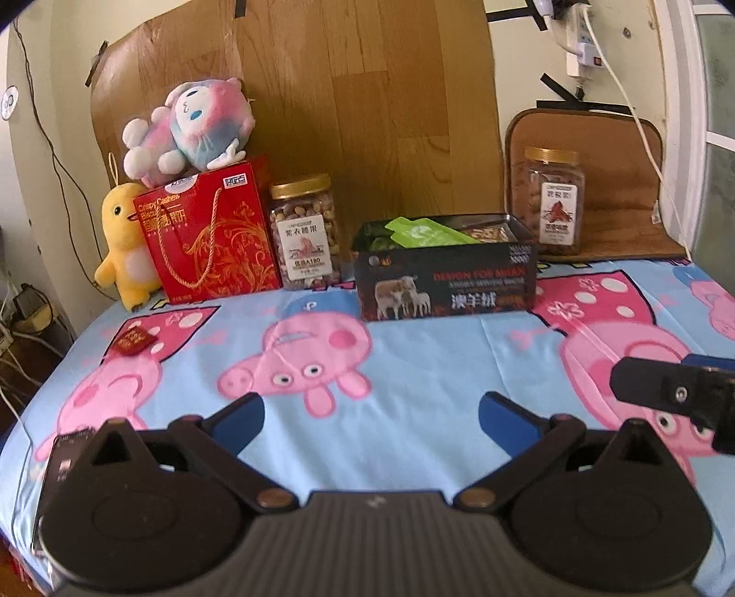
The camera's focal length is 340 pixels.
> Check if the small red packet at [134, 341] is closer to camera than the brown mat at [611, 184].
Yes
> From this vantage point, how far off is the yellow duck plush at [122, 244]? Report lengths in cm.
I'd say 43.5 centimeters.
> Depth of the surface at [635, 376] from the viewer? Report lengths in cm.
9.7 centimeters from the camera.
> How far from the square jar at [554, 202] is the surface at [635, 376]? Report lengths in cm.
Just about 42.1 centimeters.
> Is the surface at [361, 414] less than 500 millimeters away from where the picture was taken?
Yes
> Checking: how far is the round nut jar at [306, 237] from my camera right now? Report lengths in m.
I'd say 0.437 meters.
